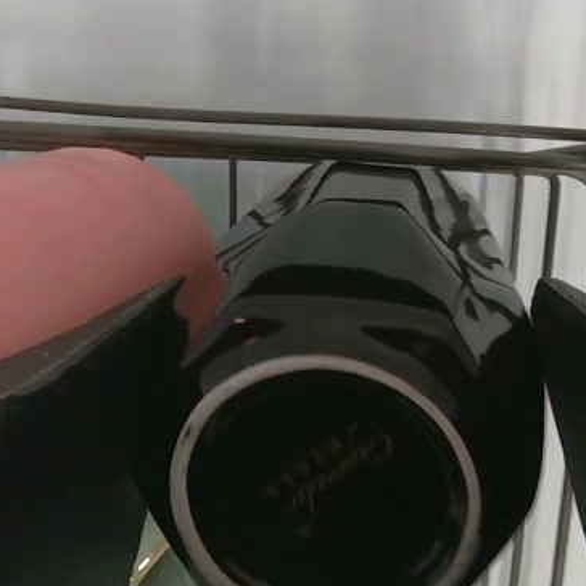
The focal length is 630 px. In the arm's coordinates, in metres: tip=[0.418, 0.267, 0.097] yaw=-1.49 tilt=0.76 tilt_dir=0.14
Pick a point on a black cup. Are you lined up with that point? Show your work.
Black cup: at (354, 456)
Where the gripper would land if it went straight down: (359, 290)
Error right in the picture ≈ 0.004 m
Error up in the picture ≈ -0.011 m
Picture right, in the arm's axes = (cos(yaw), sin(yaw)) = (cos(-1.49), sin(-1.49)) = (0.081, -0.997)
Picture up, in the arm's axes = (-sin(yaw), cos(yaw)) = (0.997, 0.081)
Move = error right × picture right + error up × picture up = 0.004 × (0.081, -0.997) + (-0.011) × (0.997, 0.081) = (-0.011, -0.005) m
New position = tip + move = (0.418, 0.267) + (-0.011, -0.005) = (0.407, 0.262) m
Distance to move = √((-0.011)² + (-0.005)²) = 0.012 m
Lined up (within 0.02 m)? 0.012 < 0.02, so yes
